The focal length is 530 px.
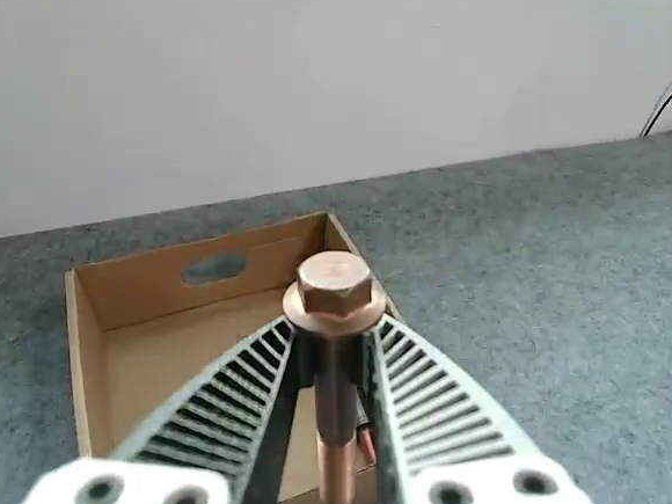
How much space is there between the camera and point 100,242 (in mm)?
429

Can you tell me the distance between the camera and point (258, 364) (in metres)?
0.102

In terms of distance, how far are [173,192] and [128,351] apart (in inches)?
6.53

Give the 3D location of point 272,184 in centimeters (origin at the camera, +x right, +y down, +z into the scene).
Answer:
(-6.0, -6.4, 49.8)

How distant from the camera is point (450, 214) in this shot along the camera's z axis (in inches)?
19.36

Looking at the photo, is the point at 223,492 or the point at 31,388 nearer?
the point at 223,492

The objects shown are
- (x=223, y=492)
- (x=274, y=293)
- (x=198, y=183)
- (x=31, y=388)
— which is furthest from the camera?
(x=198, y=183)

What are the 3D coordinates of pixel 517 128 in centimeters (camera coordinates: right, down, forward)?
(19.1, -13.1, 55.2)

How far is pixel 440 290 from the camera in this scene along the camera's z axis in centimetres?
42.0

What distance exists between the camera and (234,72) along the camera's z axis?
42.0cm

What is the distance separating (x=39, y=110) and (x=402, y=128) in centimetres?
30.7

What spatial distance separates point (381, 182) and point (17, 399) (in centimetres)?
34.9

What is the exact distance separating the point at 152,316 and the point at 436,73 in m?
0.321

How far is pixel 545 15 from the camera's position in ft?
1.549

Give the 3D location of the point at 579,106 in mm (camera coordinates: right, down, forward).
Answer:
(261, -156, 560)

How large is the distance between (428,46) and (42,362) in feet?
1.269

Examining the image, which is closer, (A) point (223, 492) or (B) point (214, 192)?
(A) point (223, 492)

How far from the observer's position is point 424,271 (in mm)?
433

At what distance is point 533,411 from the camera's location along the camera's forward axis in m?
0.348

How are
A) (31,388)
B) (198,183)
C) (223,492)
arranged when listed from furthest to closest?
(198,183) > (31,388) > (223,492)

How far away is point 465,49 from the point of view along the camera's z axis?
470mm

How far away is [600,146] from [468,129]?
0.614 feet
